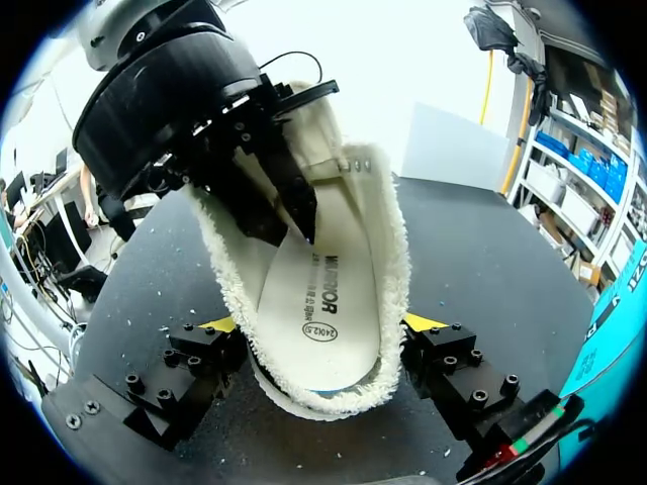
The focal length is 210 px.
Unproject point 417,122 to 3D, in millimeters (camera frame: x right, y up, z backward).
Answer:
(153, 195, -292)

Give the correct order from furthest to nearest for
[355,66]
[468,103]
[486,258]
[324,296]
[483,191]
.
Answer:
[468,103]
[355,66]
[483,191]
[486,258]
[324,296]

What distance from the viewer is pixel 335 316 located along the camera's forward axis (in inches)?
4.51

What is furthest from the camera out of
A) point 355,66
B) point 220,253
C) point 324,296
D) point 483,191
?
point 355,66

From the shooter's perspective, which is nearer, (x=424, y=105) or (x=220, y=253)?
(x=220, y=253)

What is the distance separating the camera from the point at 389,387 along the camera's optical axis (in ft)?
0.235

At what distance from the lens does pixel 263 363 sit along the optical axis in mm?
79

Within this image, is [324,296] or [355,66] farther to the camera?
[355,66]

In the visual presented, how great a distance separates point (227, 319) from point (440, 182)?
1.361ft

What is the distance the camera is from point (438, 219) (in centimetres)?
24.8

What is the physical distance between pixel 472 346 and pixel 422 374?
0.081ft

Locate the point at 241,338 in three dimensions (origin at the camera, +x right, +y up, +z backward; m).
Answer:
(-0.039, -0.046, -0.087)

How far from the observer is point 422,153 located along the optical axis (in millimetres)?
328

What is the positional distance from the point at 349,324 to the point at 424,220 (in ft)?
0.607

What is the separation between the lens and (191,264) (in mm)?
157

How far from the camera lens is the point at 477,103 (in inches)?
45.34

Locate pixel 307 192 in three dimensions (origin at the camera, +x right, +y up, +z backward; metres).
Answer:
(-0.011, 0.031, -0.137)

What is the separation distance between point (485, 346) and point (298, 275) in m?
0.153

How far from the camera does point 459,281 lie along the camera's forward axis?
0.166 meters

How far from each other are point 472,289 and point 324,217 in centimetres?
14.9

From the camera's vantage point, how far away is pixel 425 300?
0.149m

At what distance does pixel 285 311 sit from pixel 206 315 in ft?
0.194

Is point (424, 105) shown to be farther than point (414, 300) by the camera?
Yes
